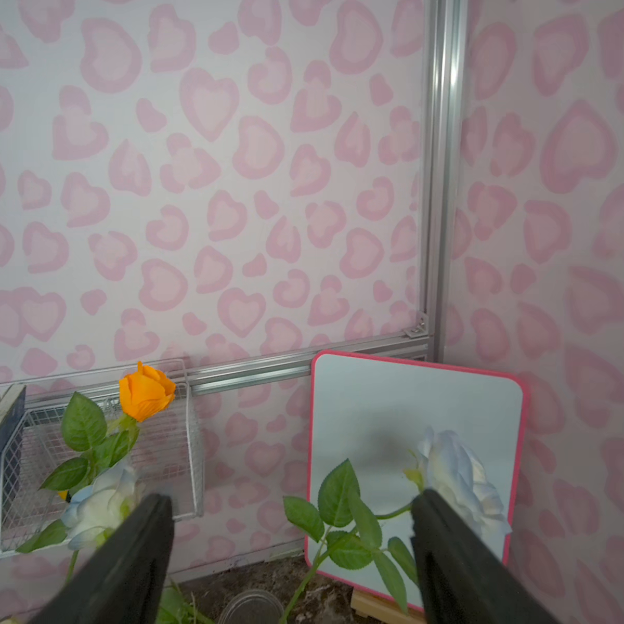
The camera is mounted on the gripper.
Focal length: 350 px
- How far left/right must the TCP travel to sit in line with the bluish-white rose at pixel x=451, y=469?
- Right: 12.1 cm
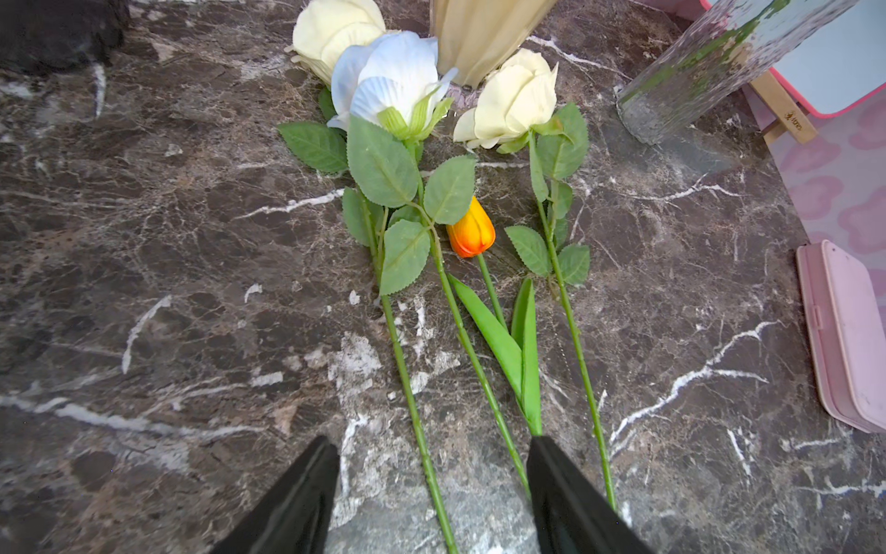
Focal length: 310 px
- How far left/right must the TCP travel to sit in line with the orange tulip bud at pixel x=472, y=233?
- Right: 2.8 cm
